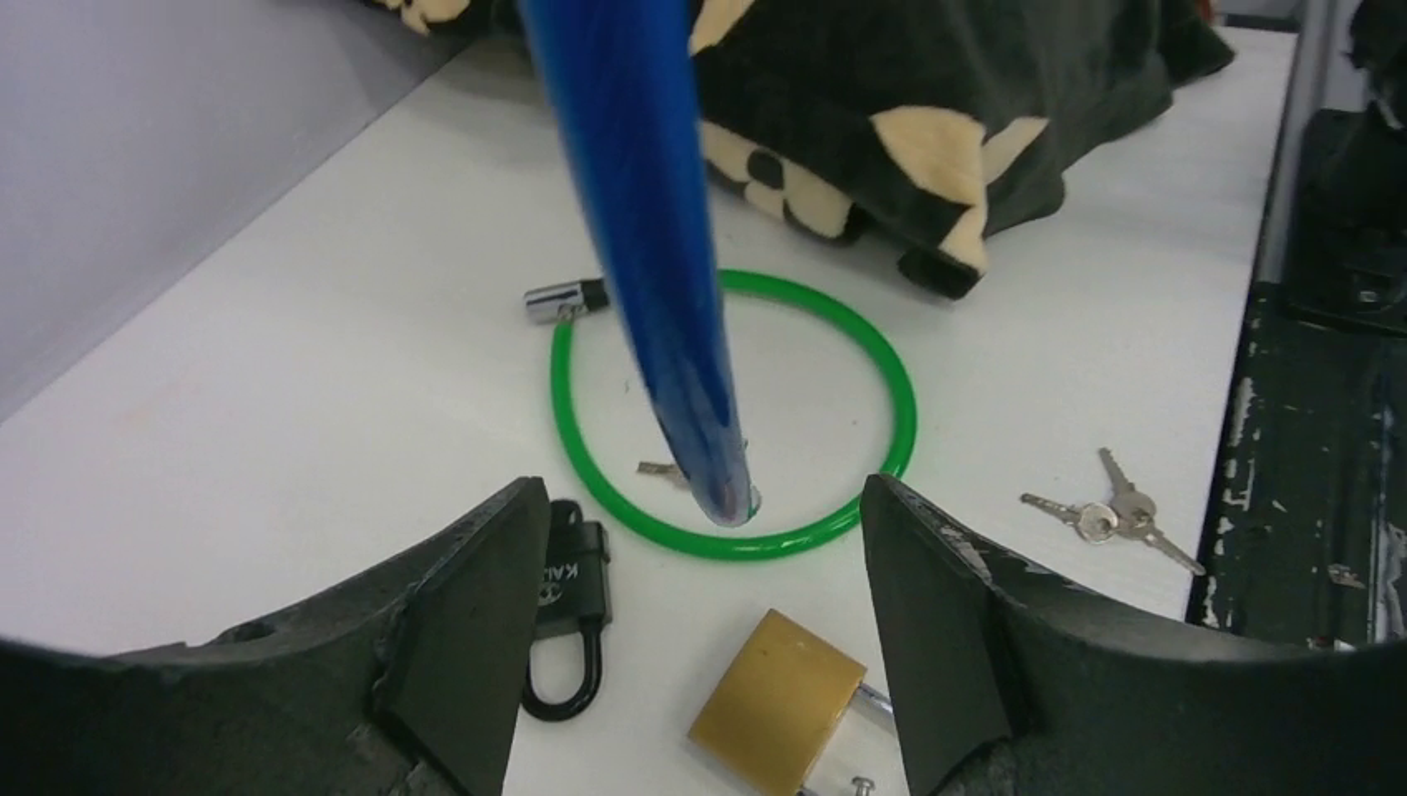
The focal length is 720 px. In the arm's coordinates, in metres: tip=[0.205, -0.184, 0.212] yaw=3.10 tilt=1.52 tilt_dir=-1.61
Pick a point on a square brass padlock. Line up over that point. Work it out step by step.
Square brass padlock: pixel (769, 717)
Going straight down, the gripper lands at: (779, 710)
Gap right in the image ≈ -0.005 m
Gap up in the image ≈ -0.002 m
Image right, in the arm's axes = (cos(yaw), sin(yaw)) = (cos(3.10), sin(3.10)) = (-0.999, 0.042)
Image up, in the arm's axes = (-sin(yaw), cos(yaw)) = (-0.042, -0.999)
Move = gap right · image right + gap up · image up = -0.005 · (-0.999, 0.042) + (-0.002) · (-0.042, -0.999) = (0.005, 0.002) m
Goal = tip + move = (0.205, -0.184) + (0.005, 0.002) = (0.210, -0.182) m
Distance to move = √(0.005² + 0.002²) = 0.005 m
Lined up before moving (within 0.02 m)? 0.005 < 0.02, so yes
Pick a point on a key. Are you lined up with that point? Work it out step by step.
Key: pixel (1092, 518)
Going straight down, the gripper lands at: (779, 710)
Gap right in the image ≈ 0.156 m
Gap up in the image ≈ 0.085 m
Image right, in the arm's axes = (cos(yaw), sin(yaw)) = (cos(3.10), sin(3.10)) = (-0.999, 0.042)
Image up, in the arm's axes = (-sin(yaw), cos(yaw)) = (-0.042, -0.999)
Move = gap right · image right + gap up · image up = 0.156 · (-0.999, 0.042) + 0.085 · (-0.042, -0.999) = (-0.159, -0.078) m
Goal = tip + move = (0.205, -0.184) + (-0.159, -0.078) = (0.046, -0.262) m
Distance to move = √((-0.159)² + (-0.078)²) = 0.177 m
Lined up (within 0.02 m)? 0.177 ≥ 0.02, so no
